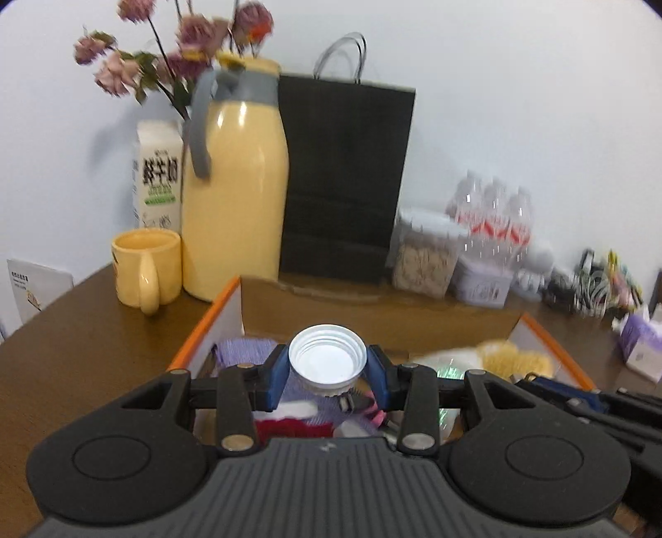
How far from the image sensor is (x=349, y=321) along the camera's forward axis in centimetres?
31.7

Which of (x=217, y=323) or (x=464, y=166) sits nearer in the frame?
(x=217, y=323)

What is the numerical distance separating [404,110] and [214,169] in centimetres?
29.2

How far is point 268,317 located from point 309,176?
25.6cm

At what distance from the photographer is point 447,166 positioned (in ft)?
1.82

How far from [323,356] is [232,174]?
0.853ft

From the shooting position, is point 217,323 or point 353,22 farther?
point 353,22

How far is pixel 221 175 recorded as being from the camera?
1.061ft

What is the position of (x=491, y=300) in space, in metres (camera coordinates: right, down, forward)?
(0.295, 0.043, 0.508)

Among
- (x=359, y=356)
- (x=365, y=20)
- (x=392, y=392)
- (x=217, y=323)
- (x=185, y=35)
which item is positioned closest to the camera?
(x=392, y=392)

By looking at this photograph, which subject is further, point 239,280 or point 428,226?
point 428,226

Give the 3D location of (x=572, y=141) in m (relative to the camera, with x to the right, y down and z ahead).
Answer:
(0.572, -0.317, 0.505)

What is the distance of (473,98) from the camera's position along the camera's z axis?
49.6 centimetres

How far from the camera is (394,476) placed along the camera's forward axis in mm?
49

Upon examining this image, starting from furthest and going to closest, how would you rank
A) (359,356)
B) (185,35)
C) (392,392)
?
(185,35) → (359,356) → (392,392)

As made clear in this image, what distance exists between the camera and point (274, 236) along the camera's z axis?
401mm

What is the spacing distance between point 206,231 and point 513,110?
2.059 feet

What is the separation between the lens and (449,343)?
1.076ft

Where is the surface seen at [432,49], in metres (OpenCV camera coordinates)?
(0.204, -0.446, 0.462)

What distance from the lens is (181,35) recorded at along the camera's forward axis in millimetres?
285

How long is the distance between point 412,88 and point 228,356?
55.5 centimetres

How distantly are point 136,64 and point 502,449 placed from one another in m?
0.54

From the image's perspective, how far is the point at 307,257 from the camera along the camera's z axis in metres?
0.51
